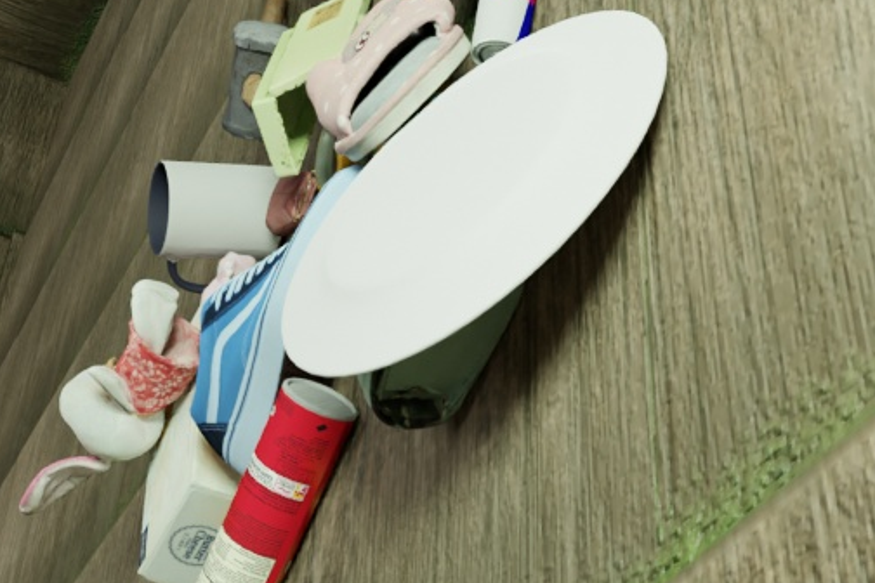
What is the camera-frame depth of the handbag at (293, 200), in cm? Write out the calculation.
Opposite edges: (312, 171), (273, 237)
True size across the view ≈ 5.9 cm
Apparent size = √((312 − 273)² + (237 − 171)²) = 77 px
Focal length ≈ 1590 px
Depth = focal length × true size / apparent size = 1590 × 5.9 / 77 = 121.8 cm
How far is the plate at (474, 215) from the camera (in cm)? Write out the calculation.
Opposite edges: (300, 368), (648, 19)
True size across the view ≈ 24.5 cm
Apparent size = √((648 − 300)² + (368 − 19)²) = 493 px
Depth = focal length × true size / apparent size = 1590 × 24.5 / 493 = 79.0 cm
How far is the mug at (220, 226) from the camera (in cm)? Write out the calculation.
Opposite edges: (148, 239), (278, 239)
True size across the view ≈ 10.9 cm
Apparent size = 278 − 148 = 130 px
Depth = focal length × true size / apparent size = 1590 × 10.9 / 130 = 133.3 cm
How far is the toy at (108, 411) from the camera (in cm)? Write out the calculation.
Opposite edges: (169, 285), (32, 513)
True size across the view ≈ 20.1 cm
Apparent size = √((169 − 32)² + (513 − 285)²) = 266 px
Depth = focal length × true size / apparent size = 1590 × 20.1 / 266 = 120.1 cm
